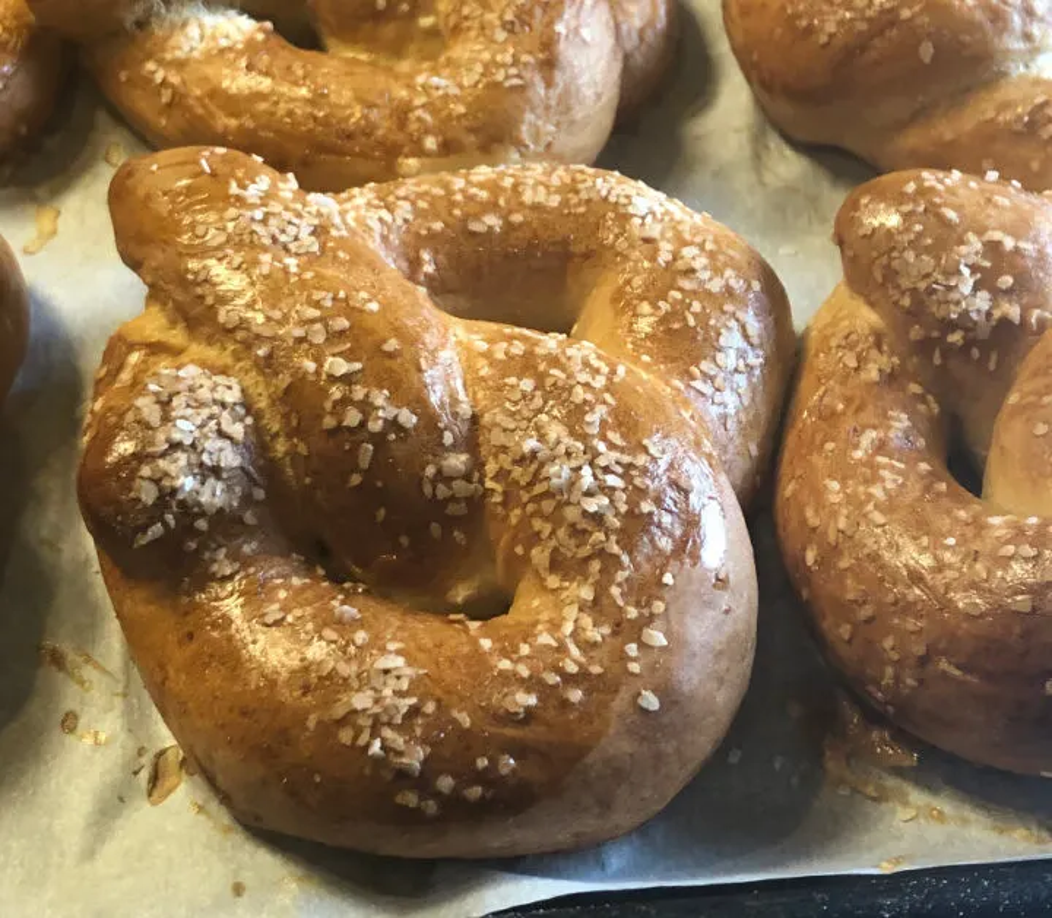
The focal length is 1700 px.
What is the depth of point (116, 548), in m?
0.266
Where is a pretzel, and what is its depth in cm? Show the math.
Location: (436, 494)
Opposite edges: (214, 149), (634, 822)
Span in pixels = sqrt((634 - 214)**2 + (822 - 149)**2) = 793 px
True span ~ 12.5 cm
Depth = focal length * true span / span in pixels = 1700 * 12.5 / 793 = 26.8 cm
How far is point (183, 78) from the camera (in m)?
0.321
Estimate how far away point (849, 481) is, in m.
0.288
